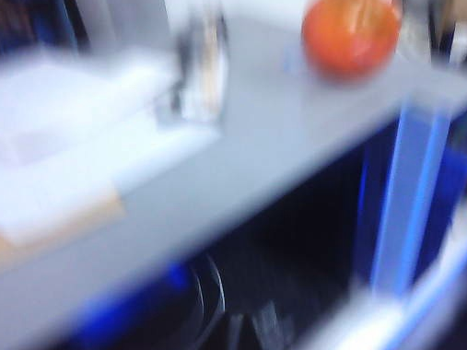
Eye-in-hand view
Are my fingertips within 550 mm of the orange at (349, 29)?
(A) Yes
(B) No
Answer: A
